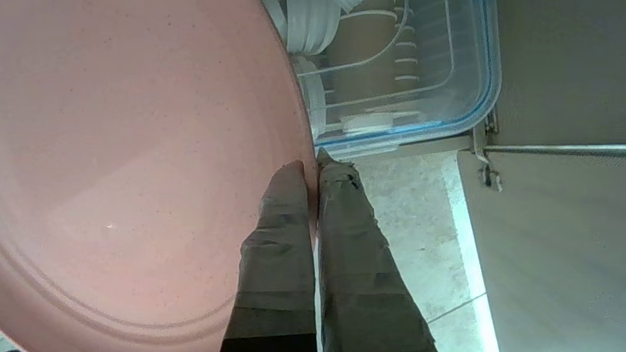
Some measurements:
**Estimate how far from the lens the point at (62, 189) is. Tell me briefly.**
The camera is separated from the point at (62, 189) by 19.5 cm.

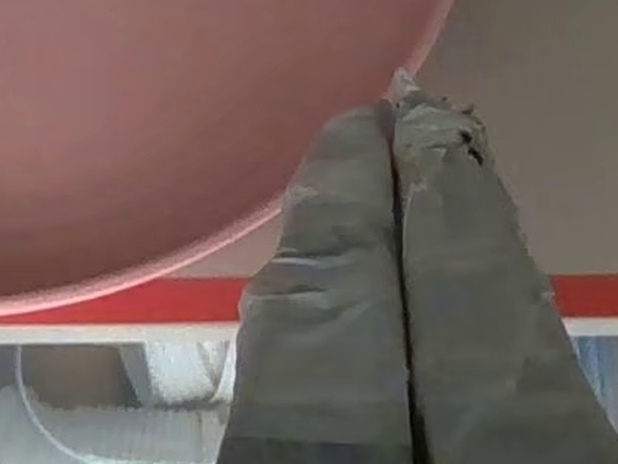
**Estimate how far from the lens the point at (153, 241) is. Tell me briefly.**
The camera is separated from the point at (153, 241) by 18.1 cm.

